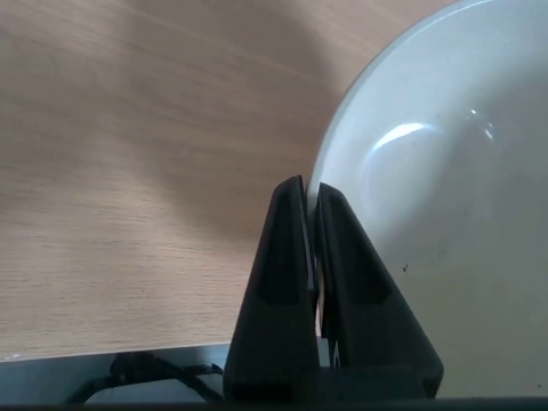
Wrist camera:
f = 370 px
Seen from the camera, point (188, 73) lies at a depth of 16.5 cm.
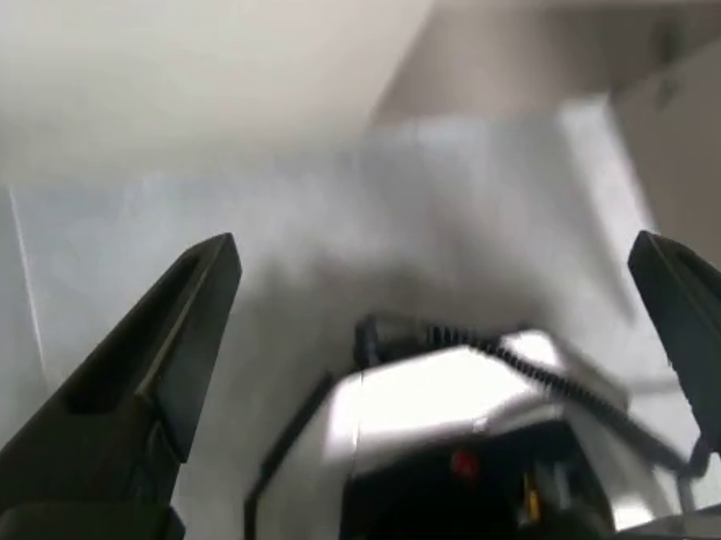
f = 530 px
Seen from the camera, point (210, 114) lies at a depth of 46.6 cm.
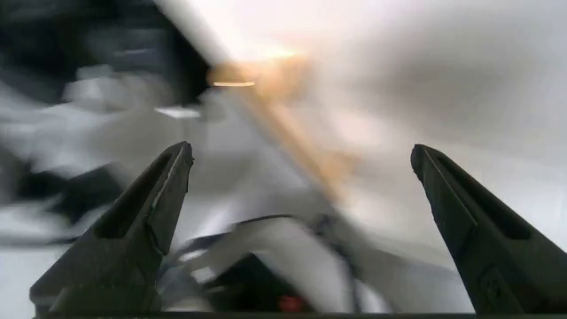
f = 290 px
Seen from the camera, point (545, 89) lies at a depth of 20.1 cm.
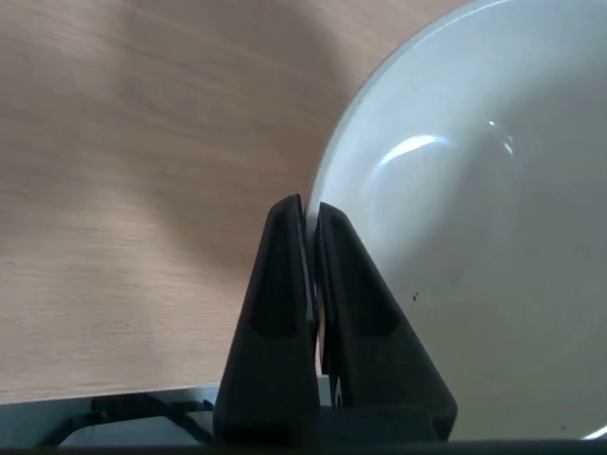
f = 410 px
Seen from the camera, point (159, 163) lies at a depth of 15.0 cm.
